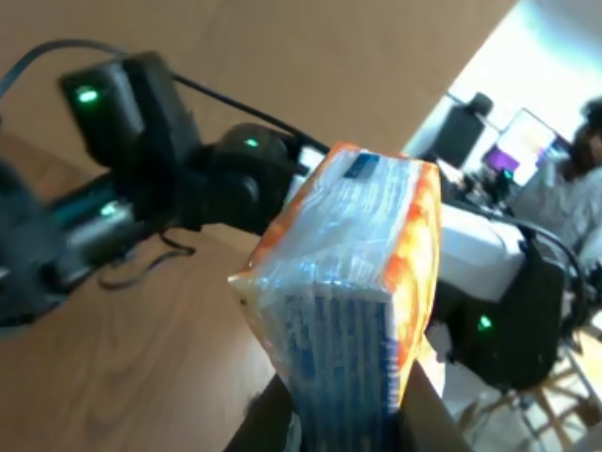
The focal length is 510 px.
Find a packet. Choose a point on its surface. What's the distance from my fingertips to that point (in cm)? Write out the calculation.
Where the fingertips would meet: at (339, 387), depth ≈ 9.5 cm
Packet: at (356, 278), depth ≈ 6.8 cm
Ahead = object depth - fingertip depth = 6.8 - 9.5 = -2.7 cm
Right of the fingertips ≈ 0.3 cm
Down from the fingertips ≈ -2.4 cm
Straight-line distance = sqrt(ahead^2 + right^2 + down^2) = sqrt((-2.7)^2 + 0.3^2 + (-2.4)^2) = 3.6 cm
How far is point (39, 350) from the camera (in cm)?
60.1
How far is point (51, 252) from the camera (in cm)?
29.0
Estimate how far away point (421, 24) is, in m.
0.83
